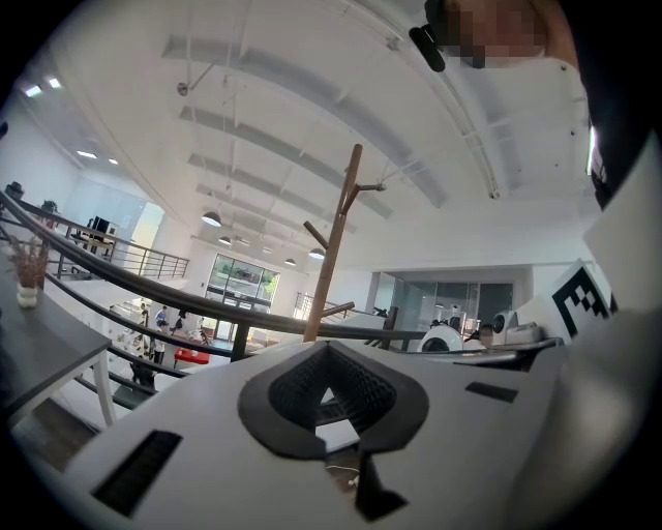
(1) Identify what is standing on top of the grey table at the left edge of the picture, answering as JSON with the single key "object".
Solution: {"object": "vase of dried flowers"}
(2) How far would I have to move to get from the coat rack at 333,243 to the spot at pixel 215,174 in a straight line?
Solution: 479cm
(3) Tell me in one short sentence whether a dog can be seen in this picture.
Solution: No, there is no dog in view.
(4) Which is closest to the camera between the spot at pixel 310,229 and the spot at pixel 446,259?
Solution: the spot at pixel 310,229
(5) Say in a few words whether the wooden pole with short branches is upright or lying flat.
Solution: Upright, leaning slightly
